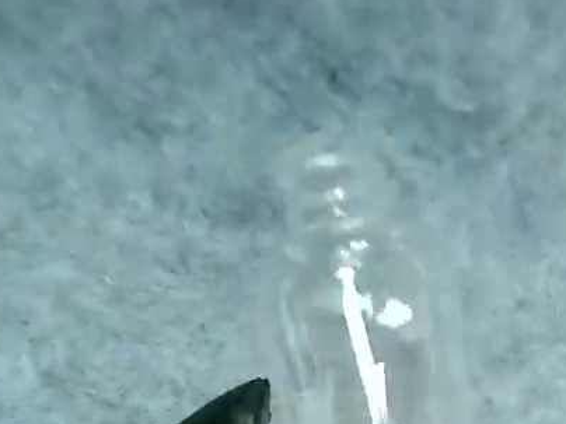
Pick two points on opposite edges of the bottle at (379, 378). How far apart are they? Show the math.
True span ≈ 4.2 cm
Edges: (288, 397), (447, 364)
Span in pixels = √((447 - 288)² + (397 - 364)²) = 162 px
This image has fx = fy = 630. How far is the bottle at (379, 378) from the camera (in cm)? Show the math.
Depth = focal length × true span / span in pixels = 630 × 4.2 / 162 = 16.3 cm
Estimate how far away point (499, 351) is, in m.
0.154
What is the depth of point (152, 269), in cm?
15.2
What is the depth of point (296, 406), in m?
0.166
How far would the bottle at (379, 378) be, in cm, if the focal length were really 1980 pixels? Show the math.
Depth = focal length × true span / span in pixels = 1980 × 4.2 / 162 = 51.3 cm
